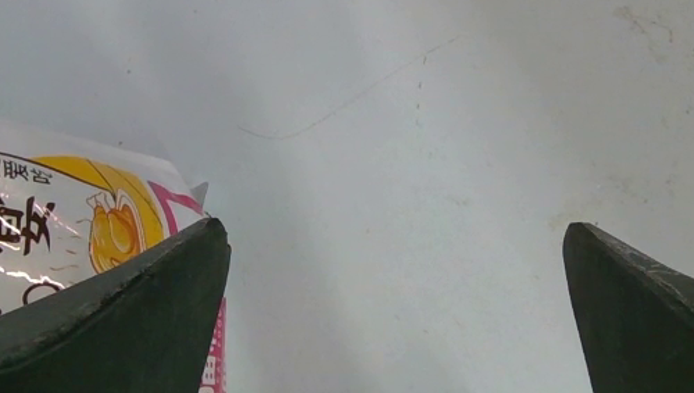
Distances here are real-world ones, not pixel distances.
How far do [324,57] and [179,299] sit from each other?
0.328 meters

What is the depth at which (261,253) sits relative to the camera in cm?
40.2

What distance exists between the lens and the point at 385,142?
1.314 ft

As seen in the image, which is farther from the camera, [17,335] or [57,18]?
[57,18]

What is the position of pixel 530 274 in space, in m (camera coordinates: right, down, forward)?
(0.111, 0.047, 0.354)

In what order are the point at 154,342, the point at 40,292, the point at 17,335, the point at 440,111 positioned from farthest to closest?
the point at 440,111 → the point at 40,292 → the point at 154,342 → the point at 17,335

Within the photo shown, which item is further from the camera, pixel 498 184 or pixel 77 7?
pixel 77 7

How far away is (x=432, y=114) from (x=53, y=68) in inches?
12.12

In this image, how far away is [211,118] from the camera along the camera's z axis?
440 millimetres

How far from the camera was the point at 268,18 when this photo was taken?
0.450m

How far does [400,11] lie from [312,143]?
0.378ft

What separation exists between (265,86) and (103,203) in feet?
0.597

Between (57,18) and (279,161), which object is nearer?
(279,161)

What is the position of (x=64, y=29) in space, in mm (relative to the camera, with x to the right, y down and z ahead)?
(-229, -136, 497)

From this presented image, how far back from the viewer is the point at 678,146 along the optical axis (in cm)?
35.0

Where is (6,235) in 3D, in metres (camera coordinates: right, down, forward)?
(-0.135, 0.015, 0.249)

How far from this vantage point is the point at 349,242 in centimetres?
38.9

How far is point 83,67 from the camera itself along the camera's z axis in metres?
0.482

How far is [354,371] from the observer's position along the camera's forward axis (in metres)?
0.367

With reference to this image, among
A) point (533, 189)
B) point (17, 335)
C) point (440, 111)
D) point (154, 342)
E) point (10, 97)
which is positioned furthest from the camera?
point (10, 97)

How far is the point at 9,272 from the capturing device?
248 millimetres

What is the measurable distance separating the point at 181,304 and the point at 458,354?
0.855 ft

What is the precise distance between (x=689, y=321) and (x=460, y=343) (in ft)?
0.925
